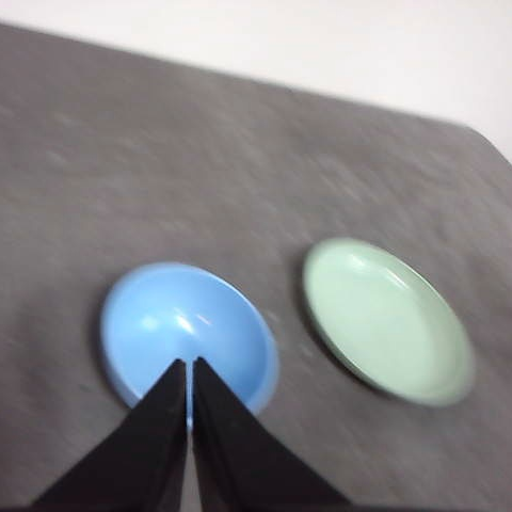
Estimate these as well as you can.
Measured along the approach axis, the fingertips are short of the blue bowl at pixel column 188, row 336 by 10 in.
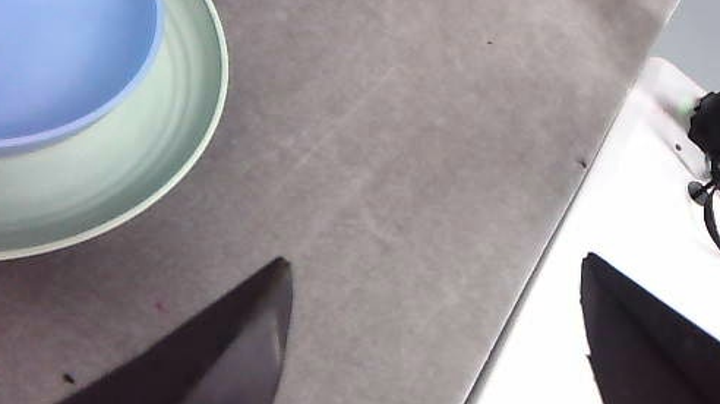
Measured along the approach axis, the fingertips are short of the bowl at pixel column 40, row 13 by 8 in.
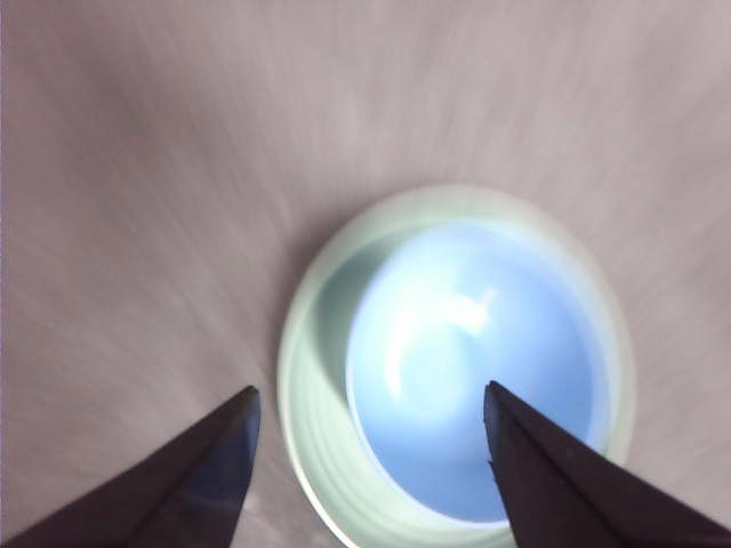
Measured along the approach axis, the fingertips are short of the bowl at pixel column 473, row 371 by 7 in.
